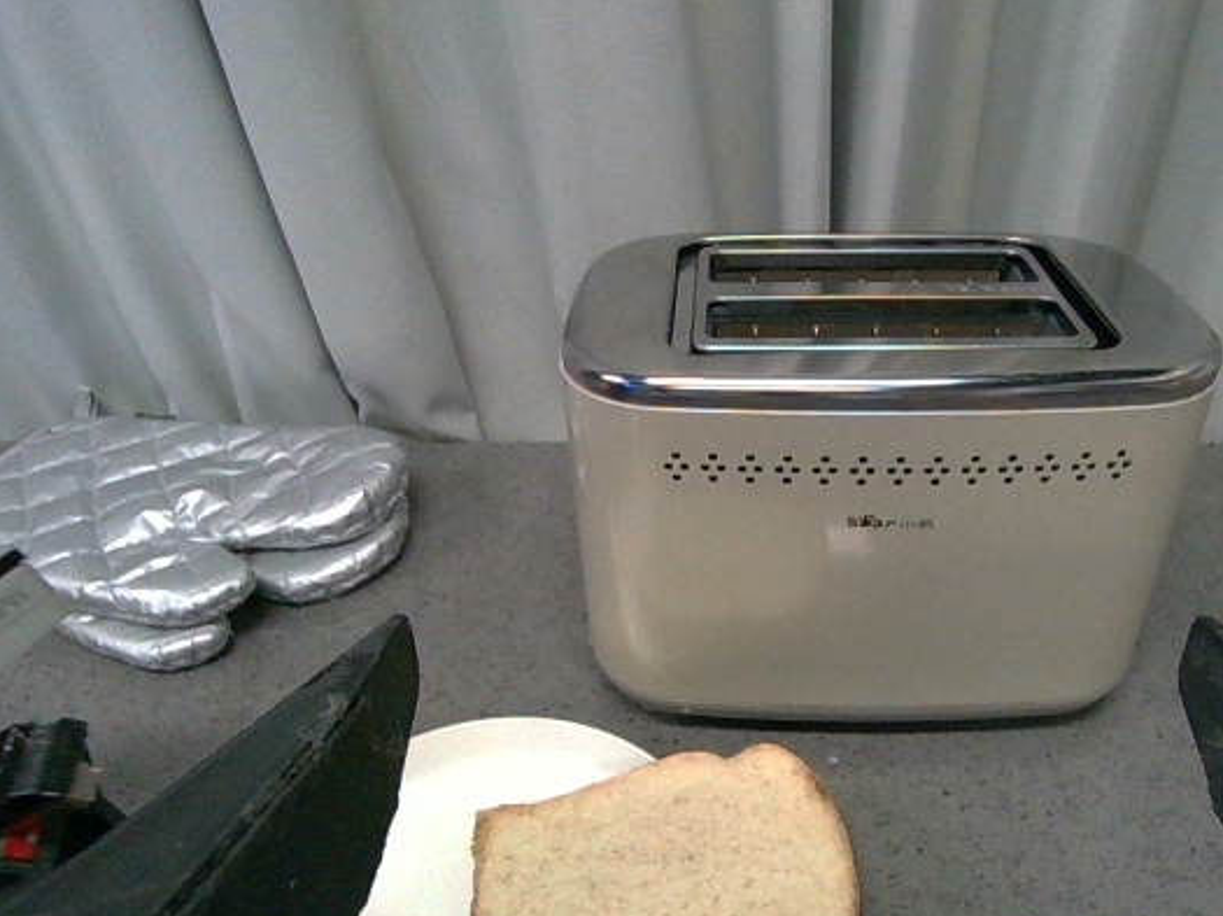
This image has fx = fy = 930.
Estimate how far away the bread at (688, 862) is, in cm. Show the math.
Physical size ≈ 13.8 cm
Edge pixels: (476, 862), (851, 862)
Size in pixels = 851 - 476 = 375 px
Distance from the camera = focal length · physical size / size in pixels = 930 · 13.8 / 375 = 34.2 cm
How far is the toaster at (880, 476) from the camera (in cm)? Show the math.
Physical size ≈ 23.0 cm
Edge pixels: (576, 476), (1184, 476)
Size in pixels = 1184 - 576 = 608 px
Distance from the camera = focal length · physical size / size in pixels = 930 · 23.0 / 608 = 35.2 cm
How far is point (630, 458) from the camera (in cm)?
33.9
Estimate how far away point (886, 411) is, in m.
0.323
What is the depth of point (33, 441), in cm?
57.4
